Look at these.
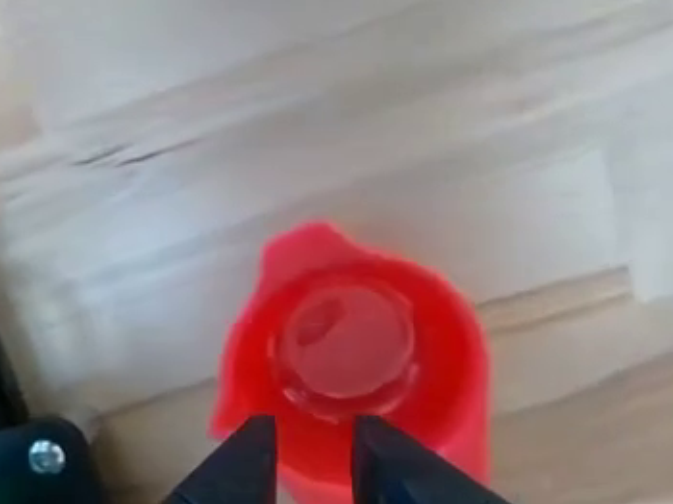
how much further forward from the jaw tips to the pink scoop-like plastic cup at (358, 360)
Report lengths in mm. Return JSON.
{"result_mm": 51}
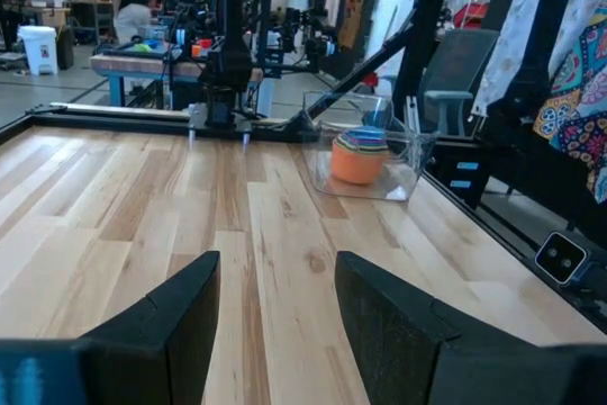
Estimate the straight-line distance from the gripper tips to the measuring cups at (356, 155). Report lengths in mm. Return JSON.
{"result_mm": 429}
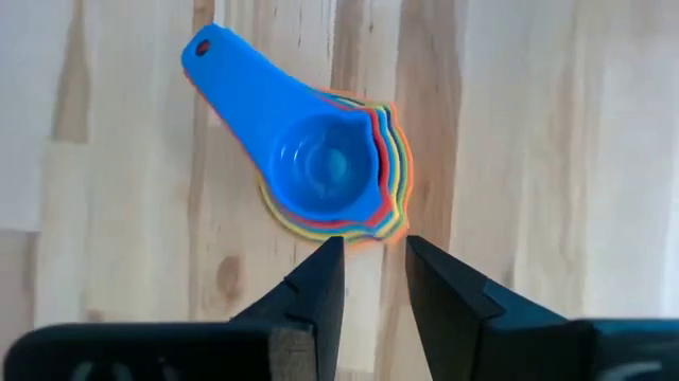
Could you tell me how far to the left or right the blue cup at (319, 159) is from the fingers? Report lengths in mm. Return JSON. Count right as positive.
{"right_mm": -25}
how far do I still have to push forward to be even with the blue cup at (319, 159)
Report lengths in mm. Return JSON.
{"result_mm": 81}
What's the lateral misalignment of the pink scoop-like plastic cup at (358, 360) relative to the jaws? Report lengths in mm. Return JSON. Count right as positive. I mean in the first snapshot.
{"right_mm": 14}
